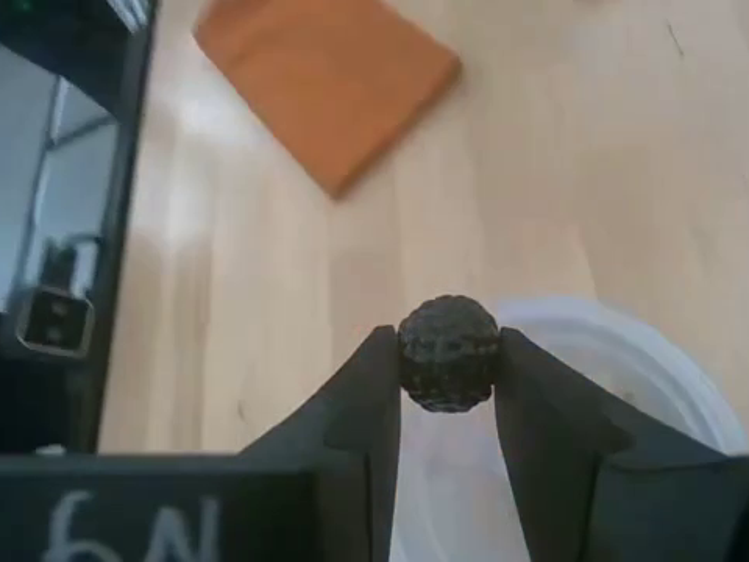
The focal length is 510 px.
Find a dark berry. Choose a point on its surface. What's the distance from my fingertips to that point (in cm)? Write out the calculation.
Where the fingertips would meet: at (447, 366), depth: about 10.9 cm
Dark berry: at (448, 355), depth: about 9.8 cm
Forward = object depth - fingertip depth = 9.8 - 10.9 = -1.1 cm
Right of the fingertips: about -0.1 cm
Down from the fingertips: about -0.4 cm
Total distance = sqrt(forward^2 + right^2 + down^2) = sqrt((-1.1)^2 + (-0.1)^2 + (-0.4)^2) = 1.2 cm
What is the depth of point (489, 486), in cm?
22.5
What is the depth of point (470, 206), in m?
0.28
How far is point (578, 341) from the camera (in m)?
0.22
